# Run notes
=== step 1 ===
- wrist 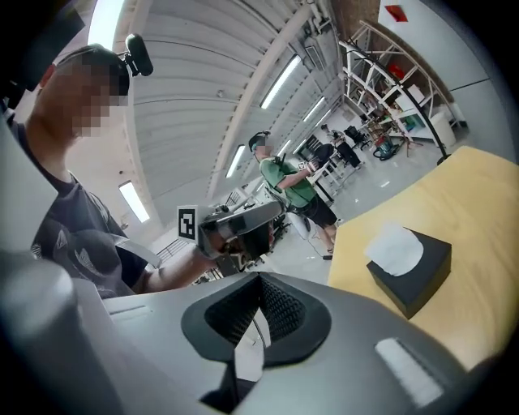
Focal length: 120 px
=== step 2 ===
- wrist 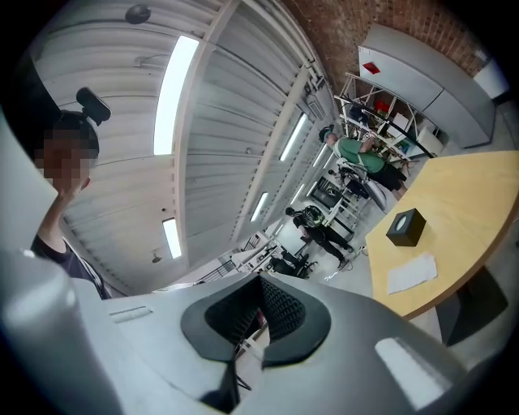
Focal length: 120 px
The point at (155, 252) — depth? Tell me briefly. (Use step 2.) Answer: Maybe 214 cm.
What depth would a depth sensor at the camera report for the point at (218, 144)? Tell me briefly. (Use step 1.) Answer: Somewhere near 258 cm.
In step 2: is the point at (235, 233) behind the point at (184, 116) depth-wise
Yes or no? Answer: yes
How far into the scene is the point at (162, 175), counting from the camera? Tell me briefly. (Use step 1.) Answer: Its depth is about 201 cm.
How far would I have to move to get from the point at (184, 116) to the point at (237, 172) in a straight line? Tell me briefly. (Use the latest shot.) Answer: Approximately 159 cm.
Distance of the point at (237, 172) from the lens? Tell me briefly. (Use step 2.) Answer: Close to 258 cm.
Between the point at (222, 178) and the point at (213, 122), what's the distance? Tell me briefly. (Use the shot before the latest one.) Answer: About 218 cm.
